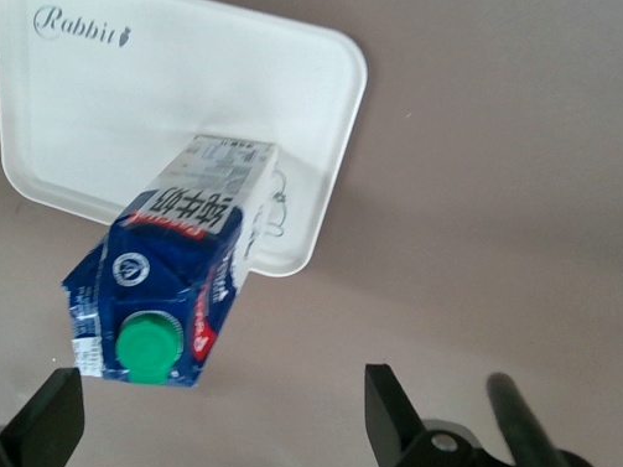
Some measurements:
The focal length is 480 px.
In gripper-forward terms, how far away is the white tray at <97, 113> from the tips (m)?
0.265

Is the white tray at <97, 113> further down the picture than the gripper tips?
no

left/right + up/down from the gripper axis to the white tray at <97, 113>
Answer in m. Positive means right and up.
[-0.124, 0.104]

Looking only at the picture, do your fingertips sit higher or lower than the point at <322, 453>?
higher

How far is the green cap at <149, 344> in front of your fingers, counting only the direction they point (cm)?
7.1

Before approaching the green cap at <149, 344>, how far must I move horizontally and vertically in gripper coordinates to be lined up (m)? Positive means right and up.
[-0.041, -0.021]

